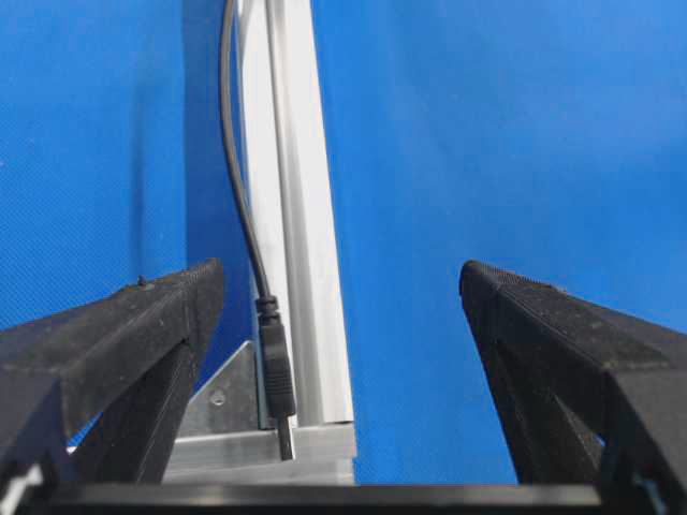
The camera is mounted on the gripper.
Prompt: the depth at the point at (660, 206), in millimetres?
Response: about 307 mm

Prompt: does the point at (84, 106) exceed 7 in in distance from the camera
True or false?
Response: true

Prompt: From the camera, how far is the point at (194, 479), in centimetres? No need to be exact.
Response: about 20 cm

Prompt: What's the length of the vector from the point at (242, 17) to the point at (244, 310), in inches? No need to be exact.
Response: about 5 in

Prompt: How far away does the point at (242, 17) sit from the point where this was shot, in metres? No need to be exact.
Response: about 0.27 m

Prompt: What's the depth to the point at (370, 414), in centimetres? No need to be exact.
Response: about 25 cm

